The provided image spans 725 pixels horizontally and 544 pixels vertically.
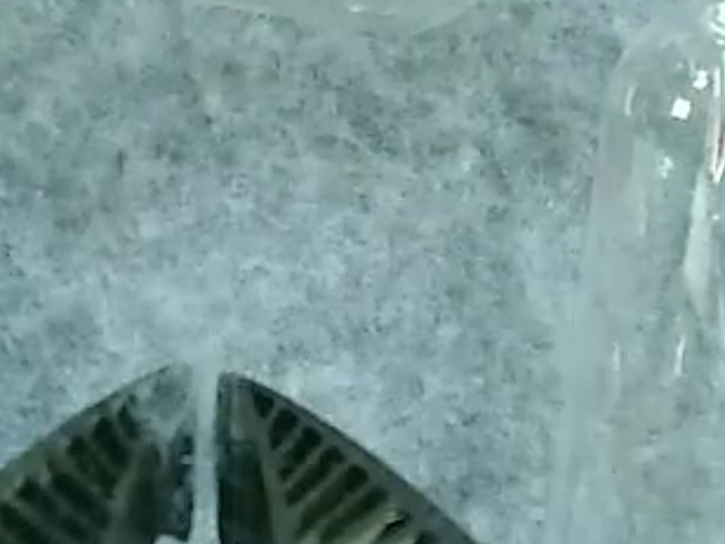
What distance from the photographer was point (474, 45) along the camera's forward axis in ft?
0.575

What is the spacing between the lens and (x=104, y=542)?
0.100 metres

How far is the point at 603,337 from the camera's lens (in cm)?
17.3

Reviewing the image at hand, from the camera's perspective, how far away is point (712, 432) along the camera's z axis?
0.581 feet

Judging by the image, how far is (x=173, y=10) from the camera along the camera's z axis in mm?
158

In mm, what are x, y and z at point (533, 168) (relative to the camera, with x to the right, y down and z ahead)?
(28, -17, 175)

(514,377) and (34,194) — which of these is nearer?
(34,194)

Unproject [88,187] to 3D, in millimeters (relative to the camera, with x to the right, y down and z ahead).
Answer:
(-39, -12, 149)

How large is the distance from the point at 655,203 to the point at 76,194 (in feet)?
0.314

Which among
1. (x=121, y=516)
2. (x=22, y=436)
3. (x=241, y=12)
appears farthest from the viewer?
(x=241, y=12)

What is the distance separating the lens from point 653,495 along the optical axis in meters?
0.171

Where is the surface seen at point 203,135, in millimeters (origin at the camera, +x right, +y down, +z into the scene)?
(-24, -20, 156)

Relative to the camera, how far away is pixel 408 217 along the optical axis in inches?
6.52

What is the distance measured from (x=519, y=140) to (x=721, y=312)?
0.044 meters

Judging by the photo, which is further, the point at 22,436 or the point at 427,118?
the point at 427,118

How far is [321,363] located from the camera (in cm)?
15.6

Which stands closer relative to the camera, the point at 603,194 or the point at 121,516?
the point at 121,516

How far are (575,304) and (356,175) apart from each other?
0.134 feet

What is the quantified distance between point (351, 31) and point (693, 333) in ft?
0.244

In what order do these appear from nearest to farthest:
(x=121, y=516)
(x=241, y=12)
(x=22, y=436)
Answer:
(x=121, y=516), (x=22, y=436), (x=241, y=12)

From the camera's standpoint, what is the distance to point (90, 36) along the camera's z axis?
0.153 meters

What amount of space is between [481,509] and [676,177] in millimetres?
66
